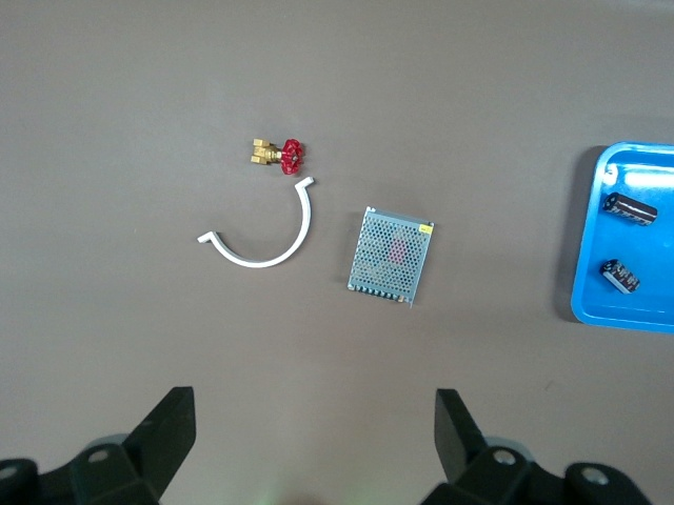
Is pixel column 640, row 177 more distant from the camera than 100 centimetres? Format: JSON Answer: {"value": false}
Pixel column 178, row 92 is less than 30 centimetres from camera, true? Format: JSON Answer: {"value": false}
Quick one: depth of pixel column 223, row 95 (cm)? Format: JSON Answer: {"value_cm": 61.3}
